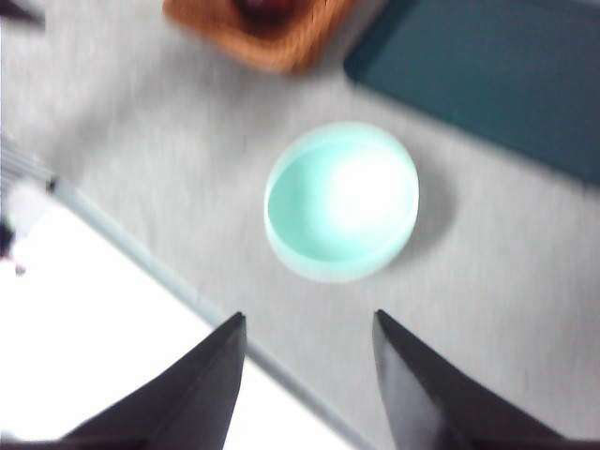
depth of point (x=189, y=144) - 17.8 in.
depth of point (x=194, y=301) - 15.5 in.
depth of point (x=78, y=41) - 22.3 in.
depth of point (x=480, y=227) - 13.1 in.
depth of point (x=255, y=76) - 17.8 in.
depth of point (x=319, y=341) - 13.6 in.
